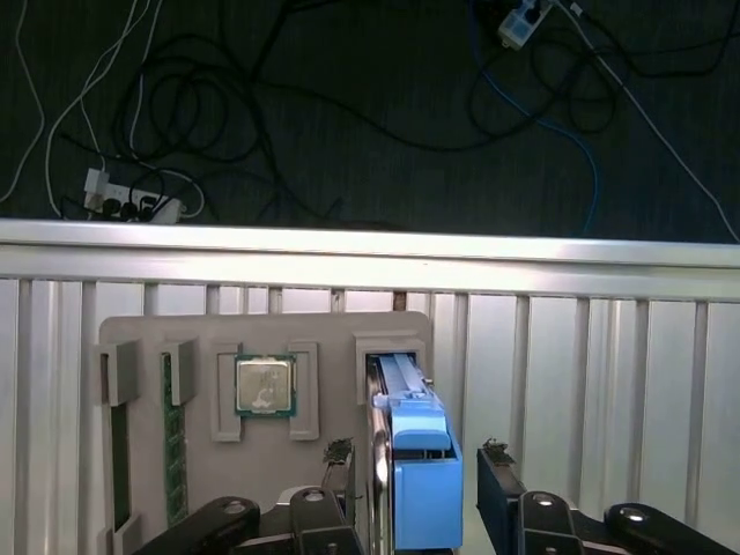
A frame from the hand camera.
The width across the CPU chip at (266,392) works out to 1.3 in.
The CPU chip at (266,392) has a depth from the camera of 10.8 in.
